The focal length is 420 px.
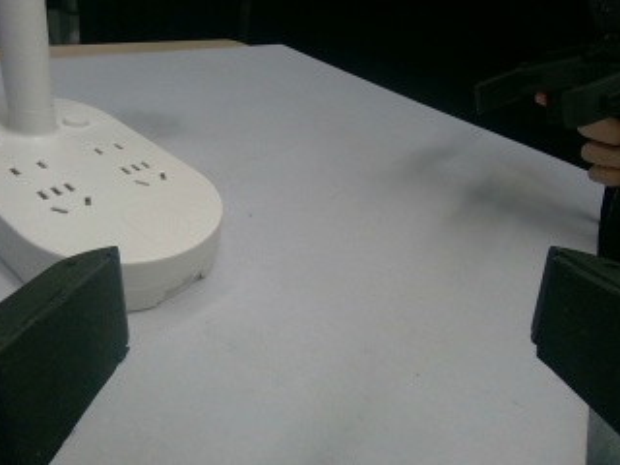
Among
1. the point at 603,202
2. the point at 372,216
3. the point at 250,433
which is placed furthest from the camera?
the point at 603,202

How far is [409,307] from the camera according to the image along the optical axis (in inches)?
9.43

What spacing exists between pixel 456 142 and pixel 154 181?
37.6 cm

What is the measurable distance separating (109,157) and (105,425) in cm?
14.2

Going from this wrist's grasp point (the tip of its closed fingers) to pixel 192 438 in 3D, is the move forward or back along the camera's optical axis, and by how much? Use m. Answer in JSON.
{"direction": "forward", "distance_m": 0.036}

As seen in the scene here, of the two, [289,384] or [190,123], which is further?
[190,123]

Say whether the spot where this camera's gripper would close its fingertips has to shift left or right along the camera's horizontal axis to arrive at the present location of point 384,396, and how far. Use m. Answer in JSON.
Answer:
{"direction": "right", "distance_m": 0.028}

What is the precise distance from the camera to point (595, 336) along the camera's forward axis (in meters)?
0.072

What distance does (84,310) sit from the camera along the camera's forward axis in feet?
0.236

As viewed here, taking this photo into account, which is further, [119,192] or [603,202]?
[603,202]

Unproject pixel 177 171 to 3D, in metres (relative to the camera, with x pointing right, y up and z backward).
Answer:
(-0.074, 0.034, -0.232)

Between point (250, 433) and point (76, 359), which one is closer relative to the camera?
point (76, 359)

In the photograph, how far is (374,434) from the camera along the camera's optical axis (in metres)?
0.171

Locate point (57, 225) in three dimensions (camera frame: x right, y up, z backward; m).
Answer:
(-0.108, 0.003, -0.174)

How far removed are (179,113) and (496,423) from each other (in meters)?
0.329

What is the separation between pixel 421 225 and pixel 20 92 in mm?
265

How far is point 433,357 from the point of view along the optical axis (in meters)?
0.213

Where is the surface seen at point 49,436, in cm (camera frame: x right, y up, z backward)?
(-4.0, -3.2, -6.3)

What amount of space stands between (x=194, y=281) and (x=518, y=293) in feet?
0.674

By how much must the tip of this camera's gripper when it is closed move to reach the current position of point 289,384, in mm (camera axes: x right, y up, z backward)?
(-13, -57, -65)

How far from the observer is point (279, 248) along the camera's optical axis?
251mm

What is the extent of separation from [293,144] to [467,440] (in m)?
0.270

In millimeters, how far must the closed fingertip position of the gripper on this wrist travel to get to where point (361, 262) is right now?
150

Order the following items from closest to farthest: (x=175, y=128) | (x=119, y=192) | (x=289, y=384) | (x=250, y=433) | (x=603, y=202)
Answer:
1. (x=250, y=433)
2. (x=289, y=384)
3. (x=119, y=192)
4. (x=175, y=128)
5. (x=603, y=202)

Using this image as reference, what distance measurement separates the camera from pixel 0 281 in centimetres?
18.0

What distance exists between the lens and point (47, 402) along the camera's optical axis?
6.3cm

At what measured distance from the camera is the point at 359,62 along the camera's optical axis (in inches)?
29.43
